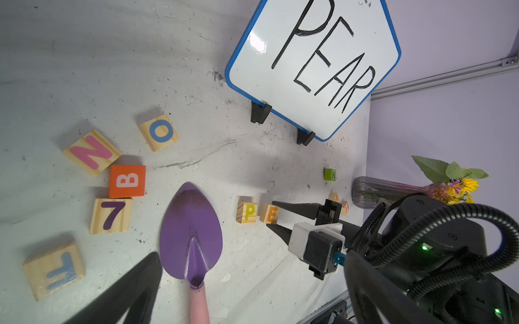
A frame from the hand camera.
* **side shift to align with the smooth purple trowel blade:** Left by 3 in
* **gripper lateral delta to the block near (92, 152):** Left by 6 in
* **the block near (92, 152) offset from the fingertips along pointing direction:** 3 in
* **the smooth purple trowel blade distance along gripper axis:** 3 in
